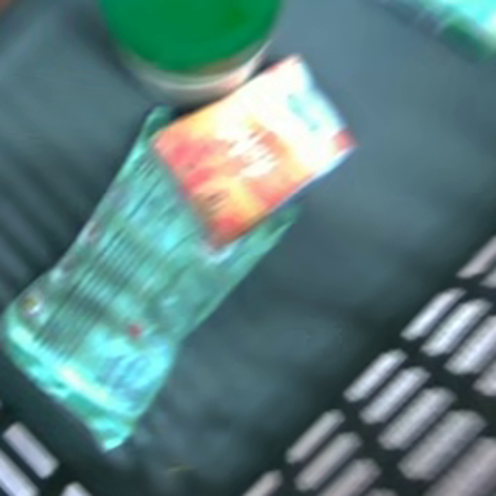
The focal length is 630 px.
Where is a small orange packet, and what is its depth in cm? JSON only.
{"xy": [249, 149], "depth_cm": 26.5}
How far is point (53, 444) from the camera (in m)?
0.279
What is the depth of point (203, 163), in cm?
26.0
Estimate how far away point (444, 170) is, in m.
0.300
